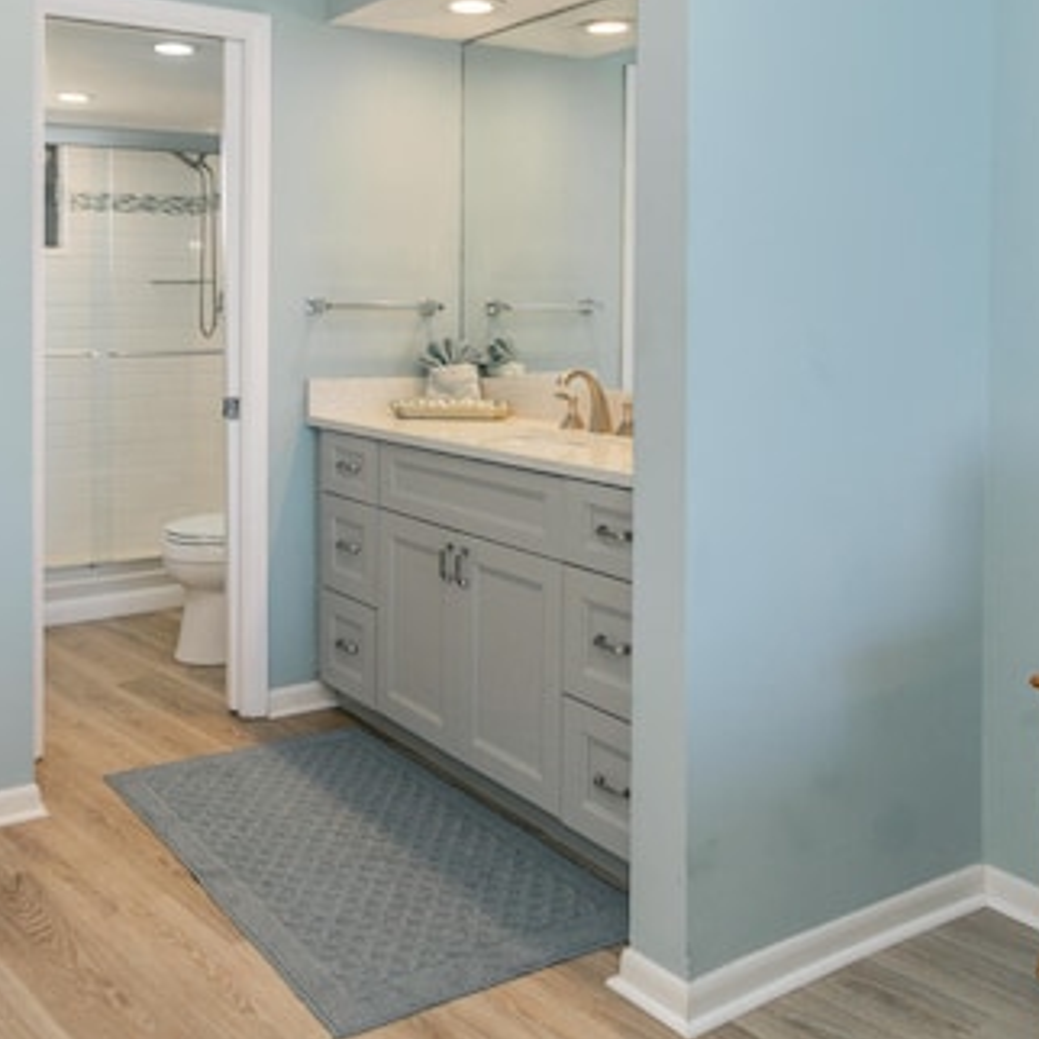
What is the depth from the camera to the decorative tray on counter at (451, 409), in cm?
367.4
